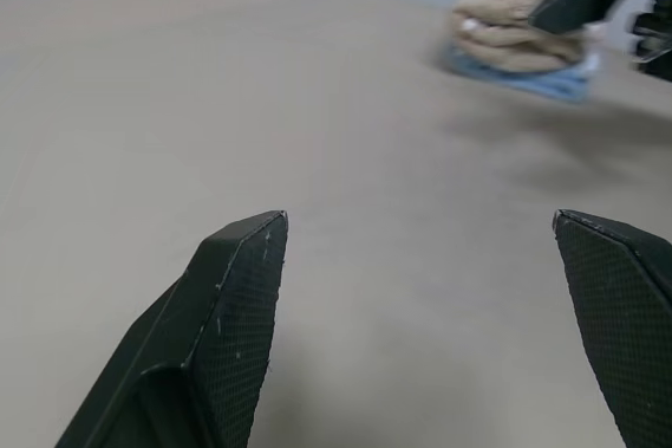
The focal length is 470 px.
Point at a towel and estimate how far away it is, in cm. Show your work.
Pixel: (567, 84)
Opposite edges: (453, 70), (591, 77)
Size in pixels = √((591 − 453)² + (77 − 70)²) = 138 px
Actual size ≈ 14.3 cm
Depth = focal length × actual size / size in pixels = 470 × 14.3 / 138 = 48.7 cm
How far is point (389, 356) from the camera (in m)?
0.183
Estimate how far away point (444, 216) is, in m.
0.273
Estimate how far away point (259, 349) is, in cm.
8.2
